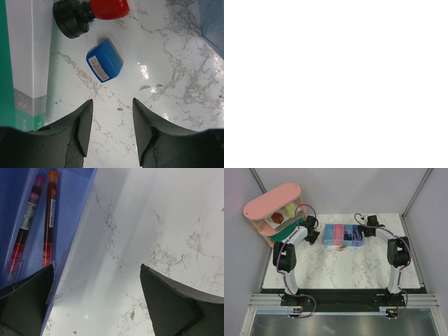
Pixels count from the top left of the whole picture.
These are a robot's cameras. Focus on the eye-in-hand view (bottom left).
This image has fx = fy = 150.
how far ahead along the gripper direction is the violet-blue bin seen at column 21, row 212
It's 6.0cm.
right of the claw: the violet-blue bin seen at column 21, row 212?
nope
